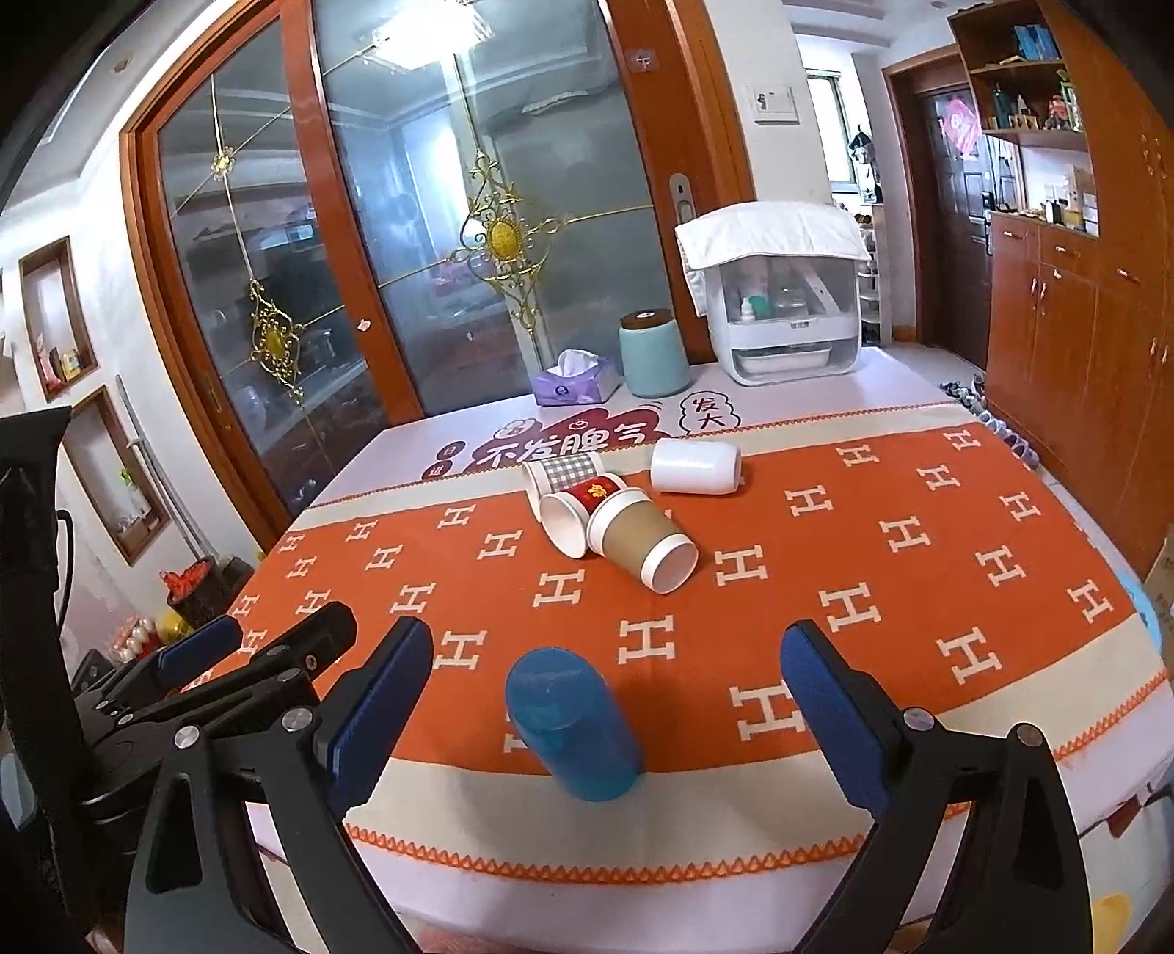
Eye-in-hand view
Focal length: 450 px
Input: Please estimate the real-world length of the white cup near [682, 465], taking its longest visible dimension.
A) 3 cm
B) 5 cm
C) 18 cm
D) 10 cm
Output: D) 10 cm
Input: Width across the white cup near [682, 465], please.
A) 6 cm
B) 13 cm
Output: A) 6 cm
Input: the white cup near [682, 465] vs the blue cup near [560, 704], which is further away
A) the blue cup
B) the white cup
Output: B) the white cup
